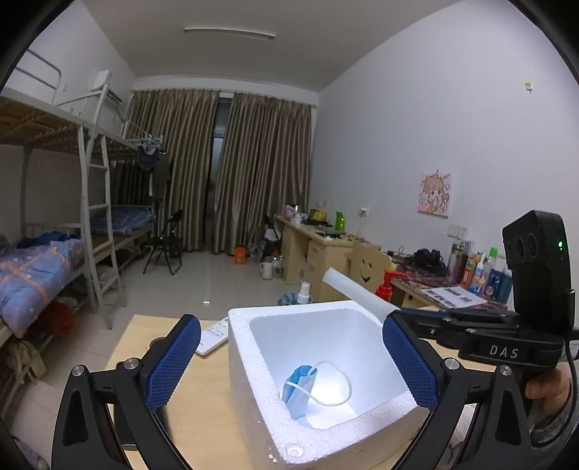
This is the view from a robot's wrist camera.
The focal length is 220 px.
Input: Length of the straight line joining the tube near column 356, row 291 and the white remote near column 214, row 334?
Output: Around 33.6 centimeters, point to point.
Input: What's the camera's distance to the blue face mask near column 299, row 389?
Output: It's 19.4 centimeters away.
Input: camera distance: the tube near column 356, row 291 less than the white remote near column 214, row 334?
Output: Yes.
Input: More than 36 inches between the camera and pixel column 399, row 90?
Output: Yes.
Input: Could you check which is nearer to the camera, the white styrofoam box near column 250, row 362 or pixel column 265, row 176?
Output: Going with the white styrofoam box near column 250, row 362.
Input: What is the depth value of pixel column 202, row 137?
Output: Roughly 304.3 centimeters from the viewpoint.
